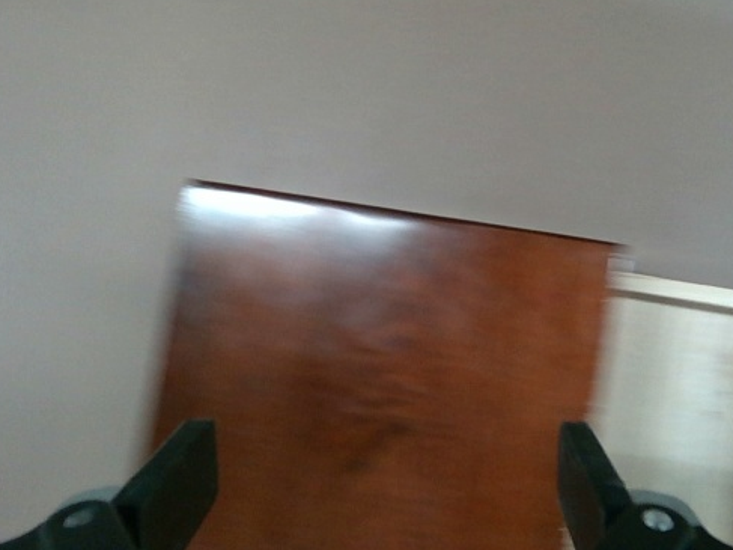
| remaining TCP advance to the box near [390, 360] (inches) | 6.0 |
| left or right from the jaws to the drawer near [720, 391] | right |
| the drawer near [720, 391] ahead of fingertips along the gripper's pointing direction (inches) | 7.8 |
